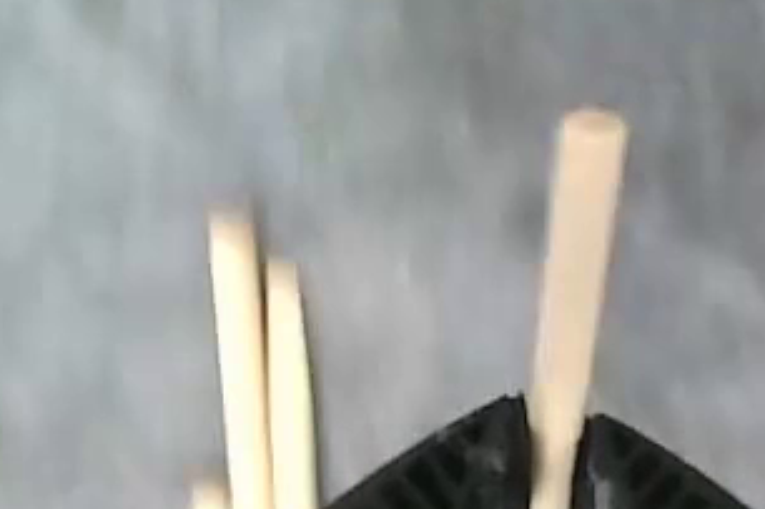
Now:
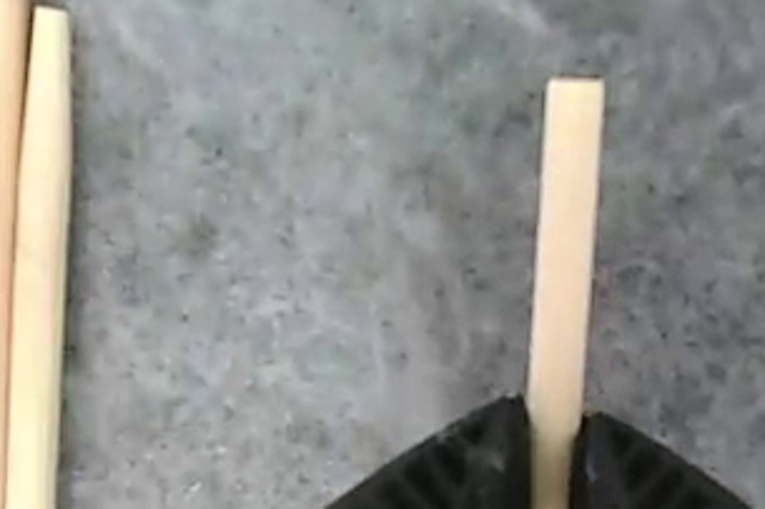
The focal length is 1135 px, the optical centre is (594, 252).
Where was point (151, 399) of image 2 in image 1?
out of view
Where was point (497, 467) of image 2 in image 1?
on the gripper
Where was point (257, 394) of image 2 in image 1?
out of view
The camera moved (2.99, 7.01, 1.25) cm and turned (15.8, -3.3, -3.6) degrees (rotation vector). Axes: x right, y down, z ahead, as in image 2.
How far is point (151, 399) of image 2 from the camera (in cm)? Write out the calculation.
Match in image 1: out of view, so can't triangulate
Depth by eye: about 14.1 cm
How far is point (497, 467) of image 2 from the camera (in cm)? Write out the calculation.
Match in image 1: it moves with the camera, so can't triangulate
Depth by eye: about 11.2 cm
